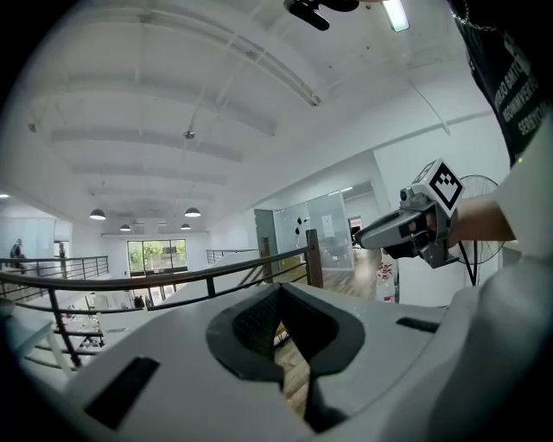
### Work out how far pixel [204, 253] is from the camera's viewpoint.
6.56m.

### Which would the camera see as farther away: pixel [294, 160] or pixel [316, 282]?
Pixel [294, 160], I'd say.

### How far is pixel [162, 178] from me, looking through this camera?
3.73m or so.

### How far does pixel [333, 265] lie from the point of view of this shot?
Approximately 4.00m.

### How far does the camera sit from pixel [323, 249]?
Looks like 4.28m.

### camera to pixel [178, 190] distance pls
Depth: 4.86m.

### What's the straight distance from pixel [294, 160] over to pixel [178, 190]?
Roughly 5.25m.

